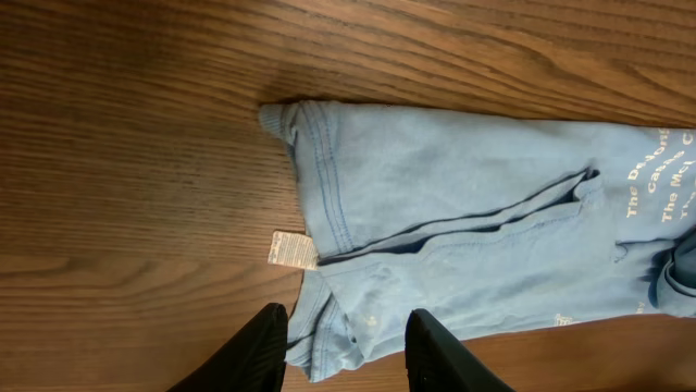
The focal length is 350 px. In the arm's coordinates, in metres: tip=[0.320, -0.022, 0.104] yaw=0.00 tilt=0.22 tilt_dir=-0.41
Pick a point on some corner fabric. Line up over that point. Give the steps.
Corner fabric: at (504, 222)
Spot straight below the gripper: (308, 161)
Gap right in the image ≈ 0.125 m
Gap up in the image ≈ -0.054 m
Image right, in the arm's axes = (cos(yaw), sin(yaw)) = (cos(0.00), sin(0.00)) = (1.000, 0.000)
Image up, in the arm's axes = (-sin(yaw), cos(yaw)) = (0.000, 1.000)
Move = gap right × image right + gap up × image up = 0.125 × (1.000, 0.000) + (-0.054) × (0.000, 1.000) = (0.125, -0.054) m
New position = tip + move = (0.320, -0.022) + (0.125, -0.054) = (0.445, -0.076) m
Distance to move = √(0.125² + (-0.054)²) = 0.136 m
Lined up to begin with (within 0.02 m)? 0.136 ≥ 0.02, so no
